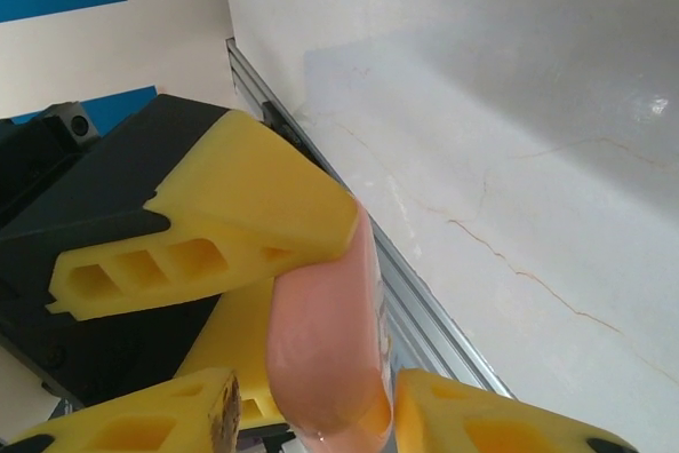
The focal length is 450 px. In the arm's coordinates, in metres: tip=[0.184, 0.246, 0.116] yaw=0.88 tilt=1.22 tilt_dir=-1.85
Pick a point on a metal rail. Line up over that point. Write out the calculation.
Metal rail: at (292, 124)
Going straight down, the gripper lands: right of the image
Error right in the image ≈ -0.346 m
Error up in the image ≈ -0.195 m
Image right, in the arm's axes = (cos(yaw), sin(yaw)) = (cos(0.88), sin(0.88)) = (0.637, 0.771)
Image up, in the arm's axes = (-sin(yaw), cos(yaw)) = (-0.771, 0.637)
Move = error right × image right + error up × image up = -0.346 × (0.637, 0.771) + (-0.195) × (-0.771, 0.637) = (-0.070, -0.391) m
Target = tip + move = (0.184, 0.246) + (-0.070, -0.391) = (0.114, -0.145) m
Distance to move = √((-0.070)² + (-0.391)²) = 0.397 m
Lined up before the move (within 0.02 m)? 0.397 ≥ 0.02, so no
